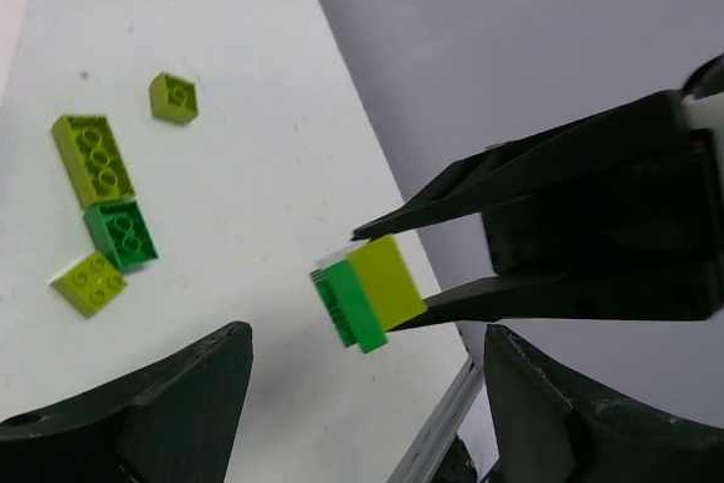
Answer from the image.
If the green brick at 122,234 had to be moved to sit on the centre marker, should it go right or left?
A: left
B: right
B
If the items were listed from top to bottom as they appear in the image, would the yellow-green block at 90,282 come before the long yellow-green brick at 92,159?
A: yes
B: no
B
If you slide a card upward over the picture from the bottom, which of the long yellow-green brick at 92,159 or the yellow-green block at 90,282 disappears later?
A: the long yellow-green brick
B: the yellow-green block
A
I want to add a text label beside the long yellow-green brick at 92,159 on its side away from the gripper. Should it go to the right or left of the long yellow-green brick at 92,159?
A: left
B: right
A
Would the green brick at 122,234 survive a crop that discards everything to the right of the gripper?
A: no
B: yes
B
